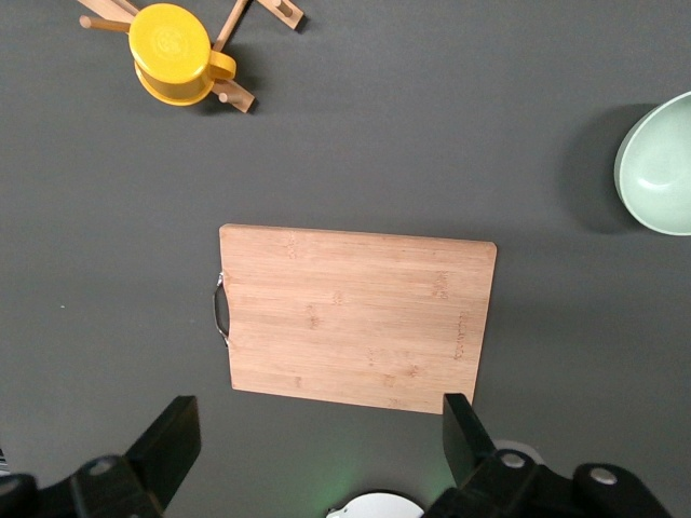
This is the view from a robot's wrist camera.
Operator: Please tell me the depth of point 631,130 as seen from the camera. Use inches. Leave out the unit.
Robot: 15.7
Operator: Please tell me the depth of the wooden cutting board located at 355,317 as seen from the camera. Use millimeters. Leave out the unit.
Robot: 526
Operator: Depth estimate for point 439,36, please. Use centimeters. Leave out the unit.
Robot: 42.3
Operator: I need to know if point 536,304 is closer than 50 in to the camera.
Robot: Yes
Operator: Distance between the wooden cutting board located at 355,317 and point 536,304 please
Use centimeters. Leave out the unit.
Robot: 21.9
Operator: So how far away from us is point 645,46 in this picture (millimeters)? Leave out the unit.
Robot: 403
